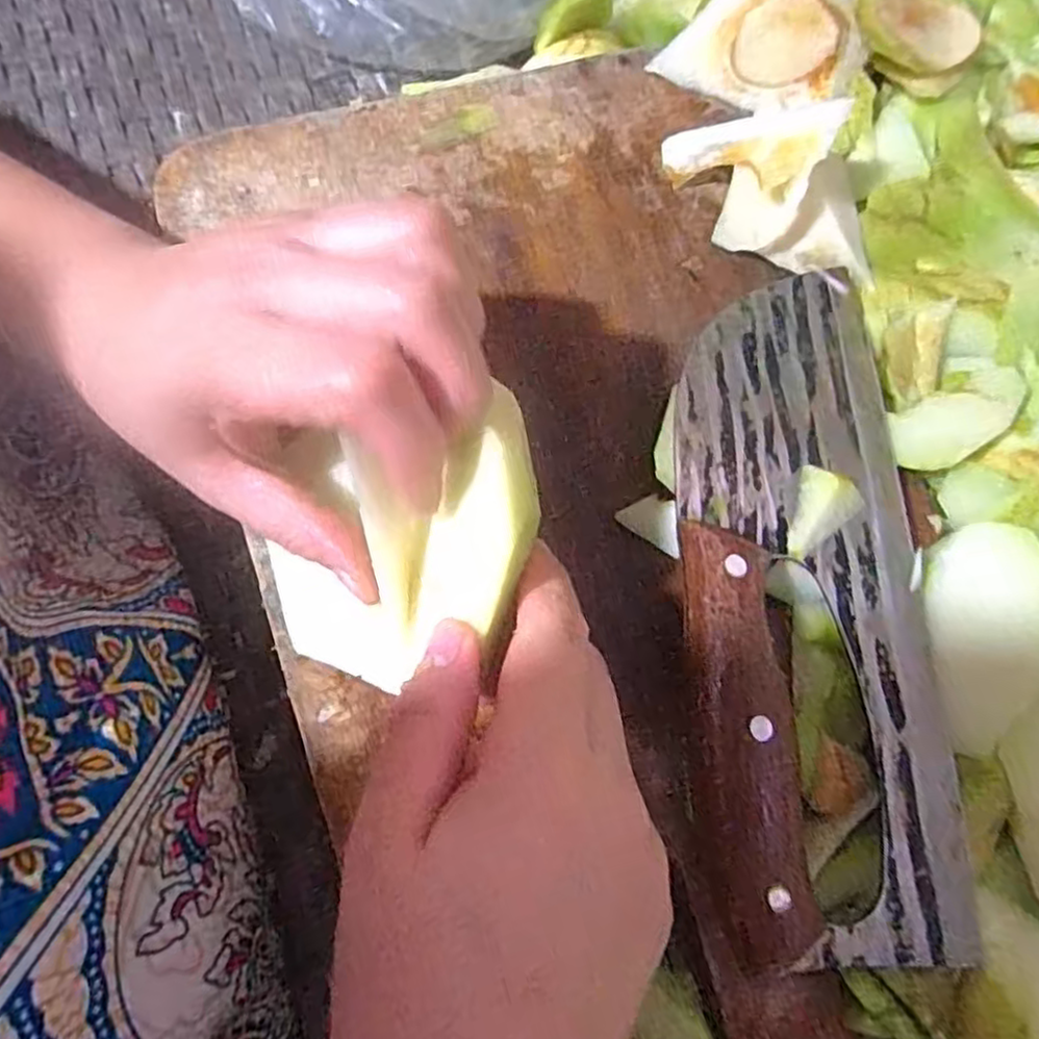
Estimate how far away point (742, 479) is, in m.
0.22
